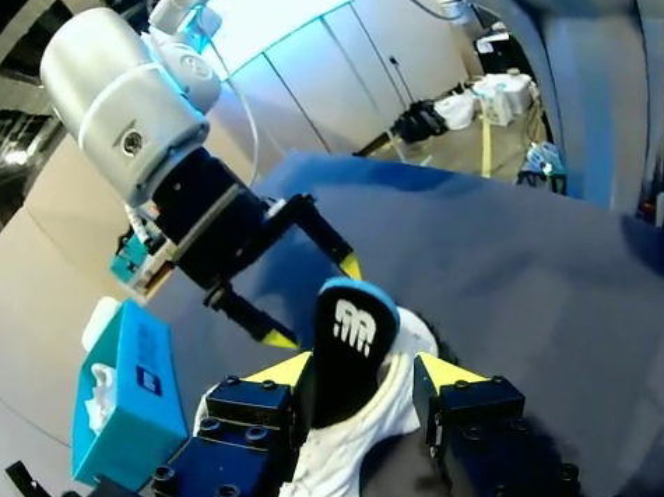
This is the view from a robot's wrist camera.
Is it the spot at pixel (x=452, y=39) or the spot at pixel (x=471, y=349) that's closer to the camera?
the spot at pixel (x=471, y=349)

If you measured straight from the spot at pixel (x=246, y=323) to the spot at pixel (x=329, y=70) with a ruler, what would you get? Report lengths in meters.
2.21m

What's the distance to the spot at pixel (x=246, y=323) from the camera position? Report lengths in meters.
0.26m

